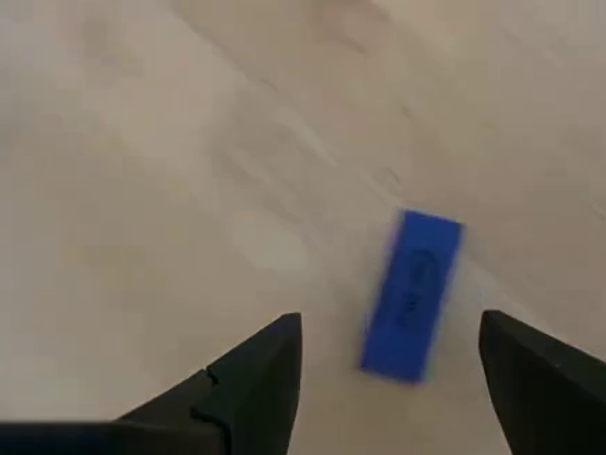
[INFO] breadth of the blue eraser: 2.0 cm
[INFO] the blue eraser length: 5.3 cm
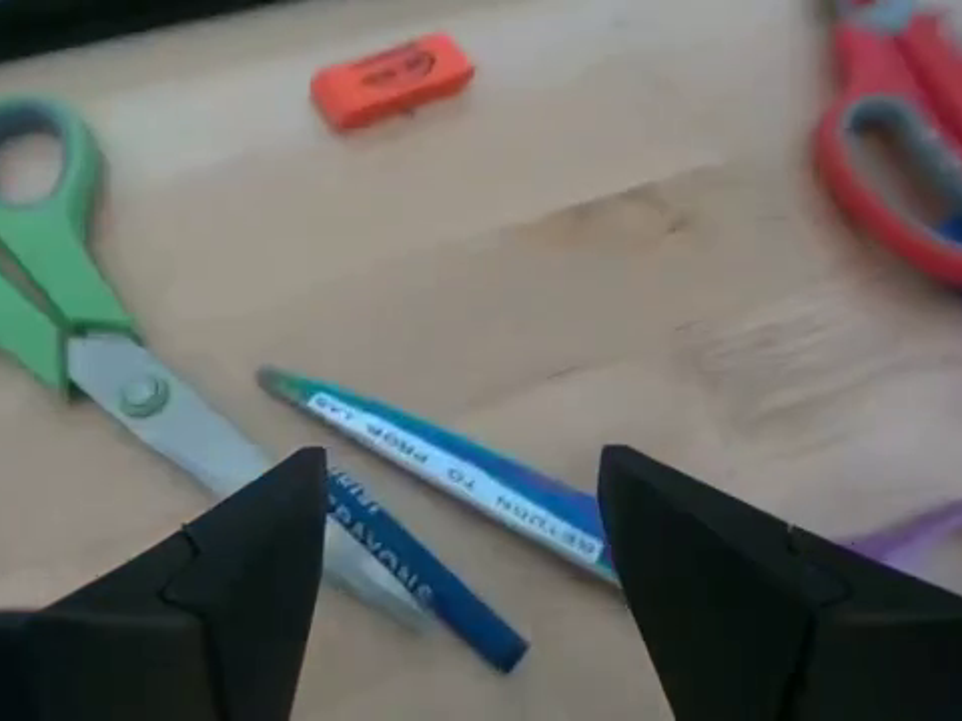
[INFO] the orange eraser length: 4.9 cm
